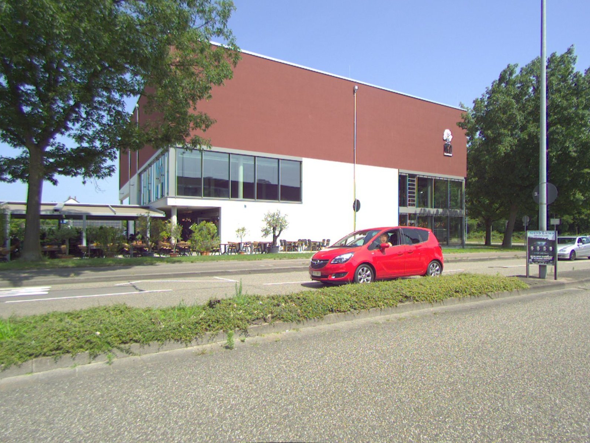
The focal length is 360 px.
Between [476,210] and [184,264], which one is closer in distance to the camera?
[184,264]

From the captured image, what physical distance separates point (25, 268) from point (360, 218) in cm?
2509

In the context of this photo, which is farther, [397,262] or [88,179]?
[88,179]

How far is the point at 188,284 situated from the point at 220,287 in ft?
4.00

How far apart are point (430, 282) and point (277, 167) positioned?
2207 cm

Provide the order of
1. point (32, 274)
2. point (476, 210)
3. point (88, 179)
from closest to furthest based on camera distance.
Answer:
1. point (32, 274)
2. point (88, 179)
3. point (476, 210)

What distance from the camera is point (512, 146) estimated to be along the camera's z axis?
2856cm

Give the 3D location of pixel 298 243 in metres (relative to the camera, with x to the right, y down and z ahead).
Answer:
(0.23, 1.69, 28.75)

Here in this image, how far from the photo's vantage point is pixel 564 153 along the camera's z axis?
2883cm

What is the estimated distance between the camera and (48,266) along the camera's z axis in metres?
13.2

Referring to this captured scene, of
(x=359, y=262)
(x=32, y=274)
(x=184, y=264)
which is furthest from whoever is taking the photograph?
(x=184, y=264)

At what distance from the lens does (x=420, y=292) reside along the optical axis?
6.69m

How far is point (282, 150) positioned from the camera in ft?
93.3

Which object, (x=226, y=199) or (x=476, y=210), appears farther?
(x=476, y=210)

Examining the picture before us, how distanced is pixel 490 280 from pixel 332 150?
950 inches

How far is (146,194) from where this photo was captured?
30.5m

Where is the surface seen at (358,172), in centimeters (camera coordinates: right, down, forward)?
(565, -420, 3242)

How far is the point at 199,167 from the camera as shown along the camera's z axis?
82.0 feet

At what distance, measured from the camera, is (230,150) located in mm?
26146

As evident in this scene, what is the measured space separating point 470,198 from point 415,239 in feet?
147

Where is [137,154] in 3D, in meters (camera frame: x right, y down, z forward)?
(-15.47, -6.34, 35.33)

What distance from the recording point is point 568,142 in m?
28.5

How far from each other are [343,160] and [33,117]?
23.1 m
